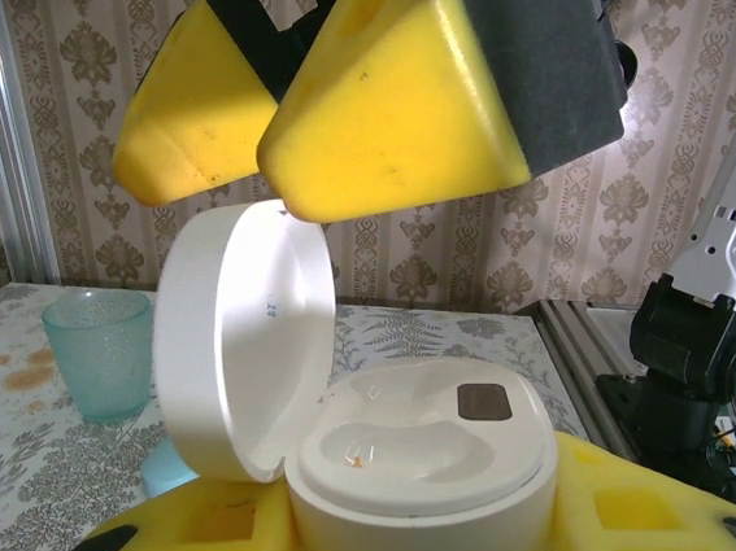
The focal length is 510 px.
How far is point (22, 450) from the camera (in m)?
0.39
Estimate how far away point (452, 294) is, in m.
0.74
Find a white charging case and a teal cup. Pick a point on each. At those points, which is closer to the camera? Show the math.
White charging case: pixel (418, 464), depth ~ 6.4 cm
Teal cup: pixel (98, 331), depth ~ 38.8 cm
Comparison: 6.4 < 38.8
Answer: white charging case
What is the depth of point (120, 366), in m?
0.41
